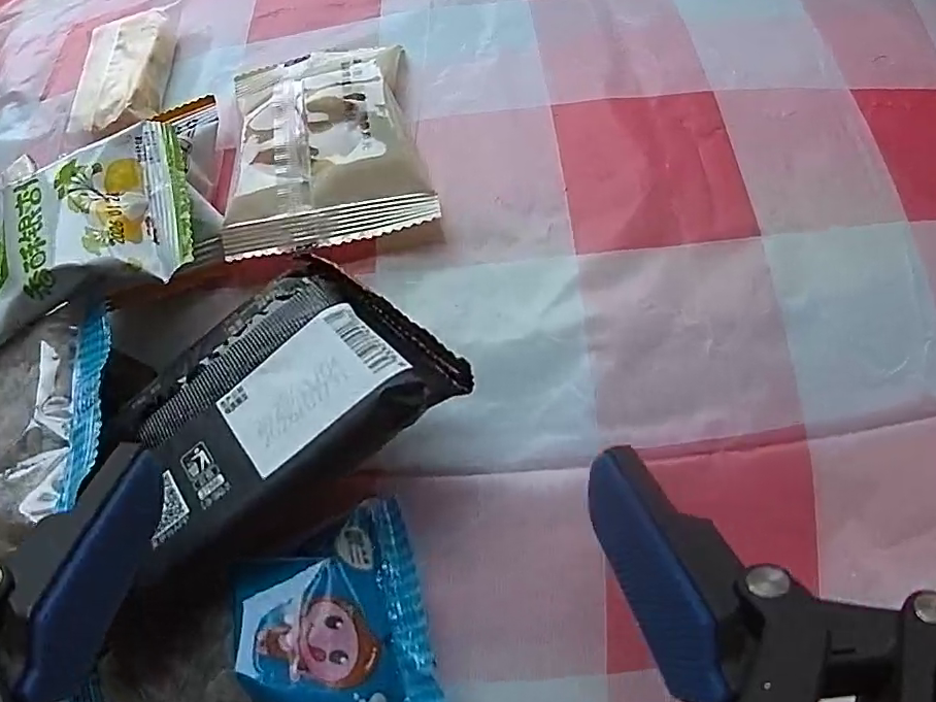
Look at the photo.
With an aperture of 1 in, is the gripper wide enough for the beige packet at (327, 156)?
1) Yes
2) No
2
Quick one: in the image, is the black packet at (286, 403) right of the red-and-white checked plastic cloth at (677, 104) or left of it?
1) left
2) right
1
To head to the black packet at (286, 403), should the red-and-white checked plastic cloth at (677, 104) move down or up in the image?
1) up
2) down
2
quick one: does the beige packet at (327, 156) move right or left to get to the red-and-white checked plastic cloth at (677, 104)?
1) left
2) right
2
